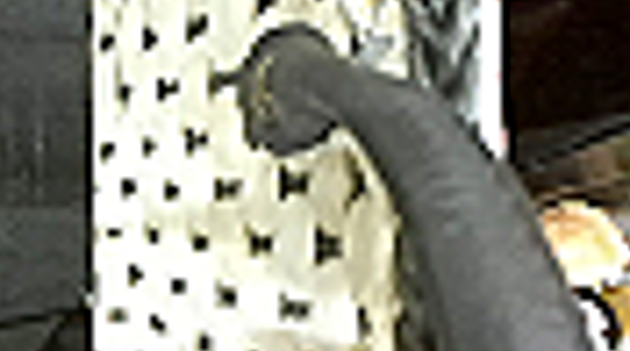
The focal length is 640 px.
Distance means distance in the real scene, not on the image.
> Kindly provide the distance between pixel (10, 168) and pixel (46, 132).
6 cm
> depth from camera for pixel (10, 168)
77 cm
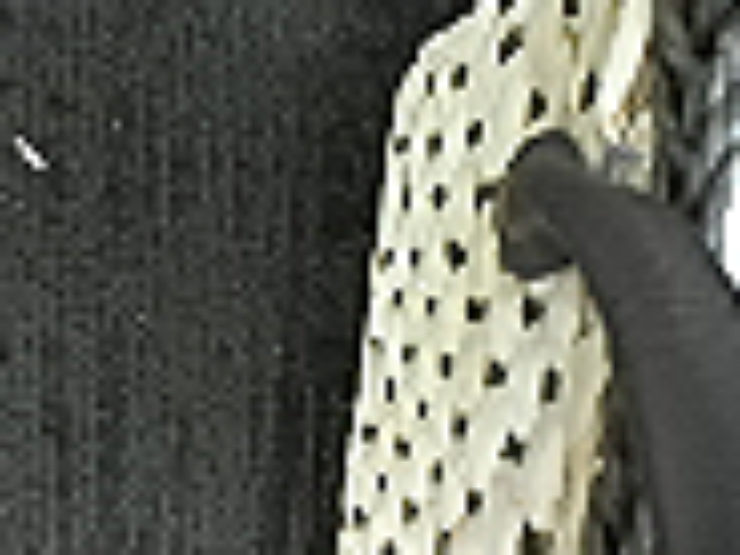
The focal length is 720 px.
> Kindly provide the distance between pixel (4, 526) and pixel (108, 438).
5 cm
> depth from camera for pixel (76, 124)
26 cm
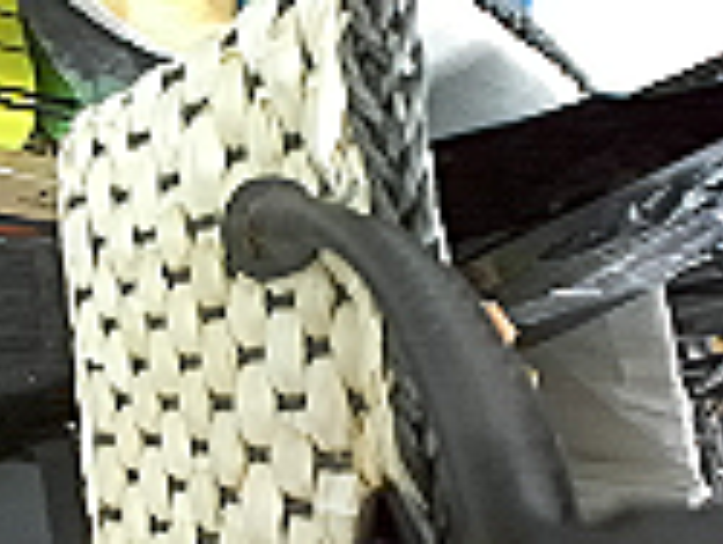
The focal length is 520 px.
> Kindly provide the distance between pixel (627, 431) and pixel (494, 402).
40 cm
> depth from camera for pixel (500, 402)
7 cm
